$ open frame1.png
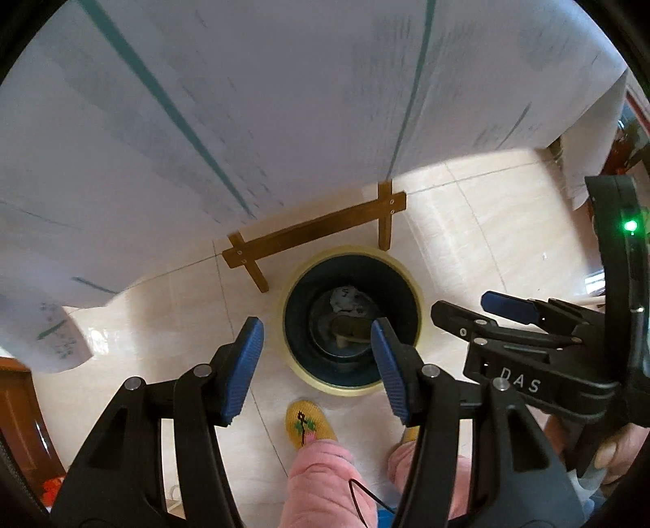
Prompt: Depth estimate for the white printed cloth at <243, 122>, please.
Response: 6.4 centimetres

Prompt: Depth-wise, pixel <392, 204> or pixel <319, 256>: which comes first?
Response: pixel <319, 256>

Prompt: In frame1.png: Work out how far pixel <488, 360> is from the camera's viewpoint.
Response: 9.0 centimetres

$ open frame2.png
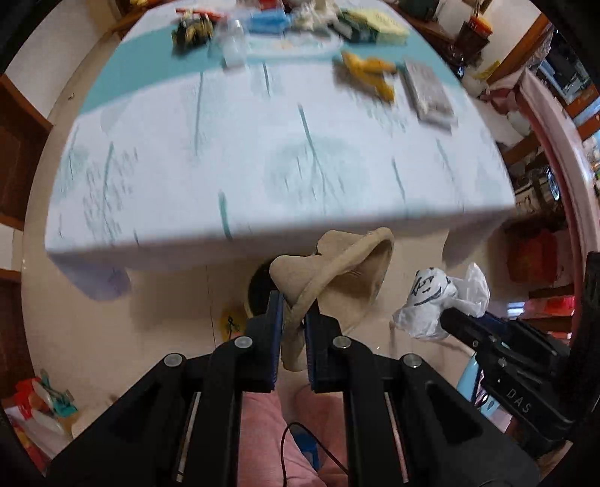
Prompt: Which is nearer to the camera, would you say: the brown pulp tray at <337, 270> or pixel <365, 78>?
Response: the brown pulp tray at <337, 270>

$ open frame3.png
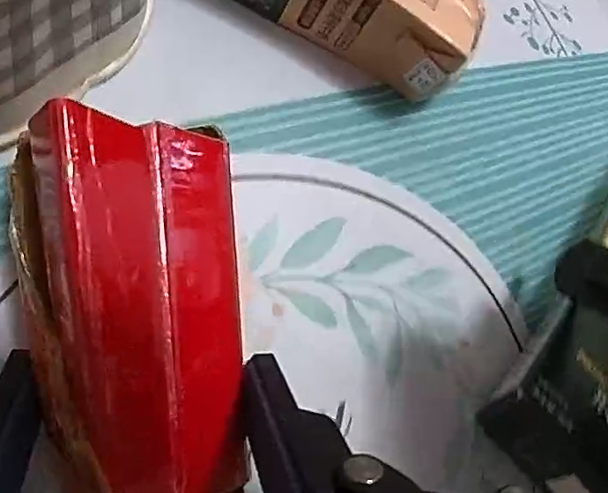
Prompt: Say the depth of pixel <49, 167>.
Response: 8.8 centimetres

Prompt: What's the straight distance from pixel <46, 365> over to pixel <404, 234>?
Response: 10.3 centimetres

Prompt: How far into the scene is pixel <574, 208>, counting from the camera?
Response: 19.1 centimetres

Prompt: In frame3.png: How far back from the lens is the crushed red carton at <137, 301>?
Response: 9.1 centimetres

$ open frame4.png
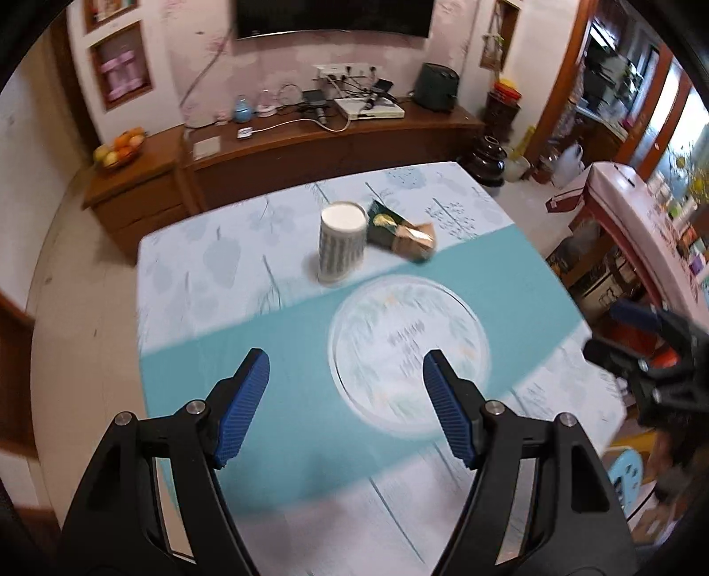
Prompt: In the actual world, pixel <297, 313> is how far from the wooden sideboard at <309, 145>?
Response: 107.3 centimetres

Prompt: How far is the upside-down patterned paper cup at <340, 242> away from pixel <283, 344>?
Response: 13.5 centimetres

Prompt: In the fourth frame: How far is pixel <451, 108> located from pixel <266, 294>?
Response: 172.6 centimetres

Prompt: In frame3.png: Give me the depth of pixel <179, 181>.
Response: 10.0 centimetres

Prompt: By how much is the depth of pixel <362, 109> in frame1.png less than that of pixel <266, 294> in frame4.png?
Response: 26.7 centimetres

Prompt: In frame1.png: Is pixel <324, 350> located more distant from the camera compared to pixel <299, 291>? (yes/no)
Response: yes

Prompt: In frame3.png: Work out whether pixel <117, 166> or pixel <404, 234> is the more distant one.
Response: pixel <404, 234>

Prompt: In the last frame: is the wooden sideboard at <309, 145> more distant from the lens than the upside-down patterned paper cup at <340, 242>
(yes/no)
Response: yes

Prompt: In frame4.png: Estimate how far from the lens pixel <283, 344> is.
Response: 30.8 centimetres

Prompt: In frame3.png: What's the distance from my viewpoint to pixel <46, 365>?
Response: 9.3 centimetres

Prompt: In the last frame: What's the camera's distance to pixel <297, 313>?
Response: 33.0 centimetres

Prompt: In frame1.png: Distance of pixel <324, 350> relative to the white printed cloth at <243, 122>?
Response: 54.5 centimetres

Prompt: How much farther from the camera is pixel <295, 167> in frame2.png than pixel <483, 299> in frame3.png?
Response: 3.6 centimetres

